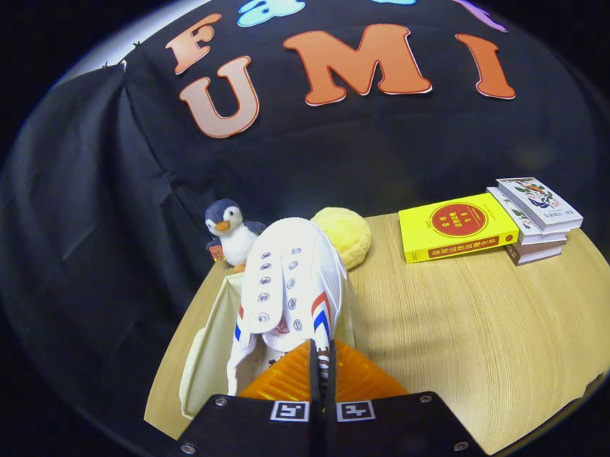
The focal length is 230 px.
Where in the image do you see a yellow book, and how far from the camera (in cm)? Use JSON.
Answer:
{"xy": [456, 227], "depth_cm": 41.6}

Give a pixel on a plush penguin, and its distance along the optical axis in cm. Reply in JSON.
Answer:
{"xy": [231, 234], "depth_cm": 57.7}

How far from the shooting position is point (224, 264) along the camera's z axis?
0.71m

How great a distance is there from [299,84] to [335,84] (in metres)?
0.10

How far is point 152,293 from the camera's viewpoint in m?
0.82

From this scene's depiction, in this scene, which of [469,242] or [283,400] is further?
[469,242]

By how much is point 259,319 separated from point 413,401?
11.0 centimetres

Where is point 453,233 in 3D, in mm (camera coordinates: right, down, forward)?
(309, 6, 408)

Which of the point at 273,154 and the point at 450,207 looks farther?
the point at 273,154

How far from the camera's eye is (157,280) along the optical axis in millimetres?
873

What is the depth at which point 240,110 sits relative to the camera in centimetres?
62.4

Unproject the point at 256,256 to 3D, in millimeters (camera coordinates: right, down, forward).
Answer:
(-39, 26, 181)

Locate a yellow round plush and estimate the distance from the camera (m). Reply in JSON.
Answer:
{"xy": [346, 234], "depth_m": 0.454}

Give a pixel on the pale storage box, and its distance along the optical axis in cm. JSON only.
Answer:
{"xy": [211, 346], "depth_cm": 25.4}

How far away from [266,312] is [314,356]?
0.05 metres

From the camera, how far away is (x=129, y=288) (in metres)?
0.71

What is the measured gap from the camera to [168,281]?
901 millimetres

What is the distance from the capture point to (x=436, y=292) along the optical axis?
1.182ft

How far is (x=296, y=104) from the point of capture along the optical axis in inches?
22.82

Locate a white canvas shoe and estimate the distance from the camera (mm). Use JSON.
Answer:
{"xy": [290, 283], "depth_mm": 157}

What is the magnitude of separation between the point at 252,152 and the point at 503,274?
80.2 centimetres

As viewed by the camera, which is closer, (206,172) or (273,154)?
(273,154)
